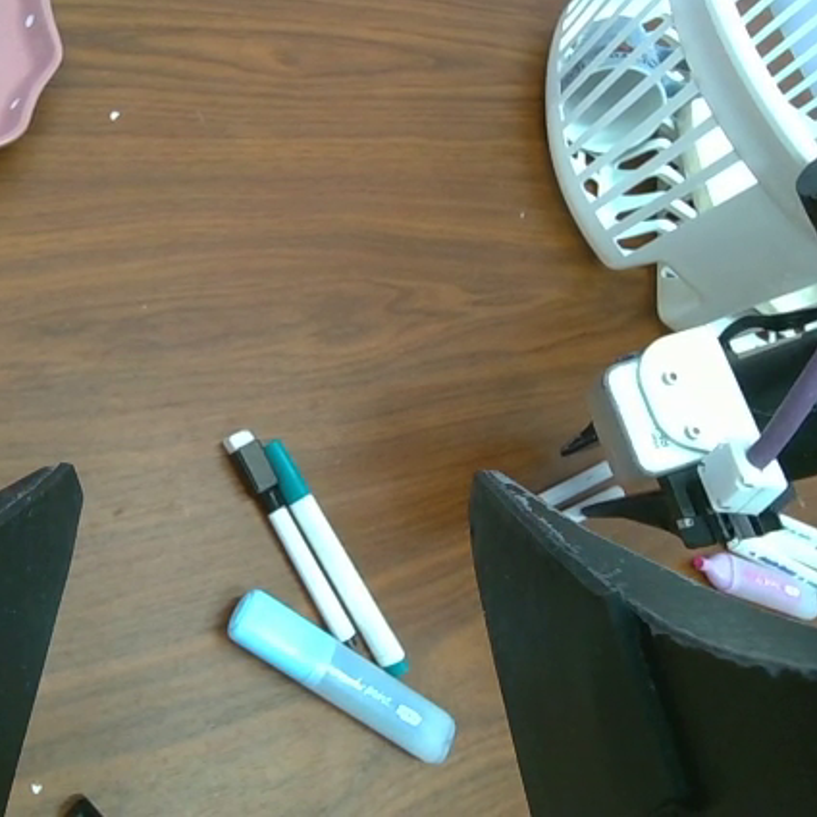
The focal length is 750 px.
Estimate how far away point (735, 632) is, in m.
0.07
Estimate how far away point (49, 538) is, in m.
0.13
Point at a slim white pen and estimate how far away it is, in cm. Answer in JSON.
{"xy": [243, 446], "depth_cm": 34.5}
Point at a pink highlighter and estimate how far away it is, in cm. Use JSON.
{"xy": [738, 577], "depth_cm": 45.0}
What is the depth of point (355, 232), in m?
0.43
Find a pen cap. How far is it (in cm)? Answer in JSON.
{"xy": [293, 488], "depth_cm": 35.1}
